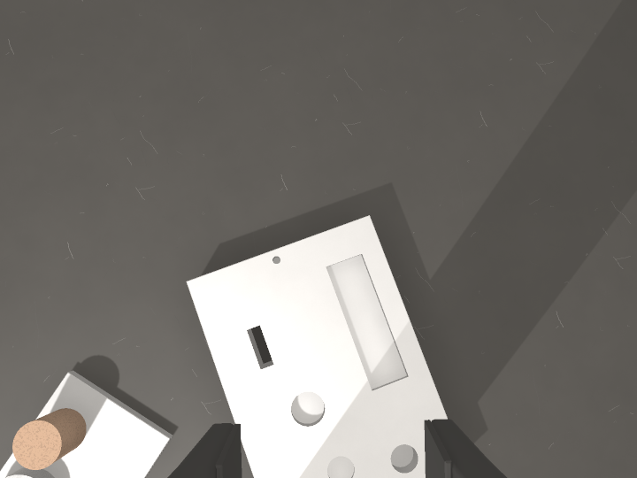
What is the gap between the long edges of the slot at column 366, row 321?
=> 2.9 centimeters
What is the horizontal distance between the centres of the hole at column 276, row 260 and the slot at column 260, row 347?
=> 6.6 centimeters
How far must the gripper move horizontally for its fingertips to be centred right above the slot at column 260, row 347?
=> 3.0 centimeters
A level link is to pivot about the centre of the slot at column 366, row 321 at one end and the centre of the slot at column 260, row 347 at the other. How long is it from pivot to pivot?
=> 8.2 centimeters
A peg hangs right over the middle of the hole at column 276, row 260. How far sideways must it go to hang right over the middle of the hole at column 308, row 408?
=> 11.2 centimeters
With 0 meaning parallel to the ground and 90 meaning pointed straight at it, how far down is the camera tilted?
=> 82°
